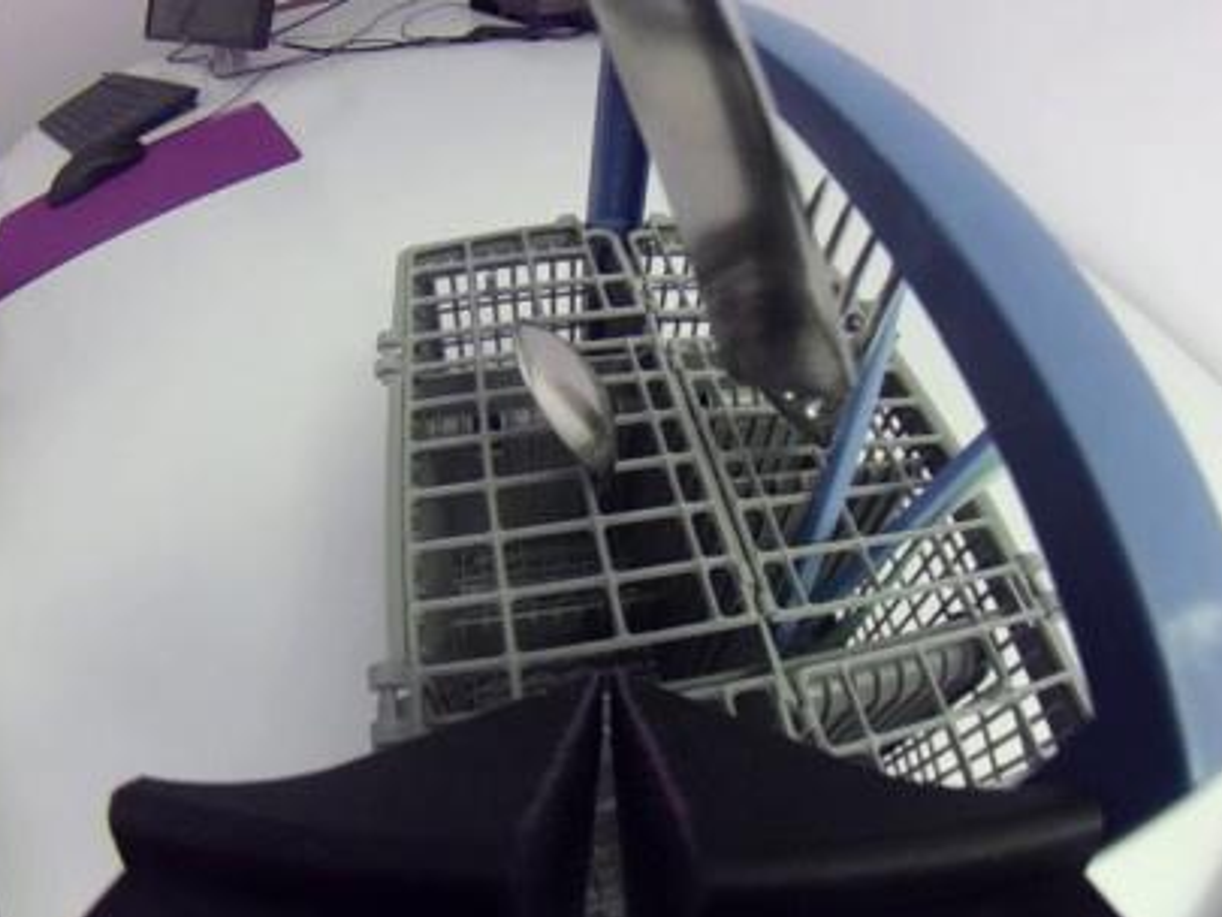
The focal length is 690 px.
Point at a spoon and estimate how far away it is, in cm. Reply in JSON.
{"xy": [559, 393], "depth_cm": 13.0}
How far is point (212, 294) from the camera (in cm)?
39.2
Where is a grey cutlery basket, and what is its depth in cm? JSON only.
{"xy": [405, 453], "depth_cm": 14.5}
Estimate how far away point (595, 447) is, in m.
0.133
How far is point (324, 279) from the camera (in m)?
0.401
